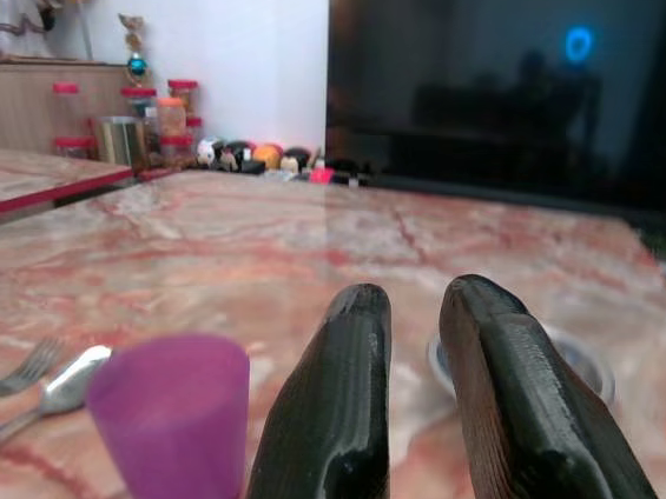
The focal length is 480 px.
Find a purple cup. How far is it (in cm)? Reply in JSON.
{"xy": [172, 425], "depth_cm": 21.1}
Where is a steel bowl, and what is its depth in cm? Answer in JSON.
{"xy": [584, 360], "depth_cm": 35.1}
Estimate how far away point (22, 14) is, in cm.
155.6
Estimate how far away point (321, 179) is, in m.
1.378
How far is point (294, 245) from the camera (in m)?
0.633
